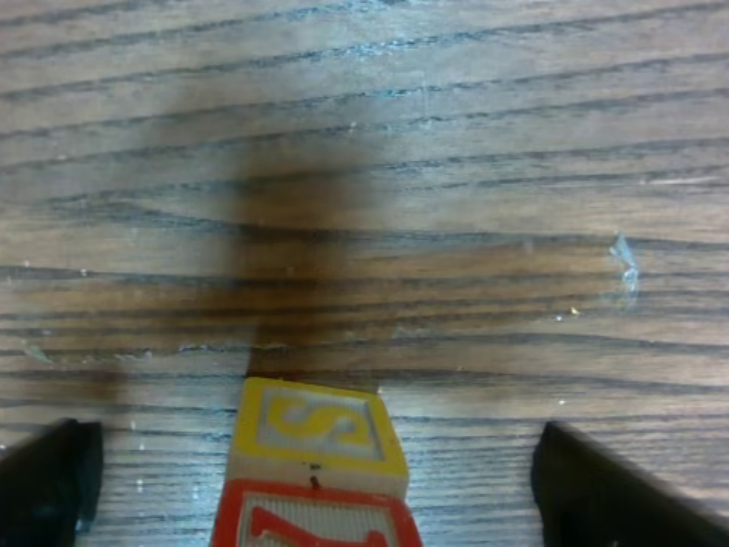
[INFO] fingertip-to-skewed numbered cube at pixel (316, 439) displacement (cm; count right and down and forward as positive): (0.4, -0.7, -0.5)
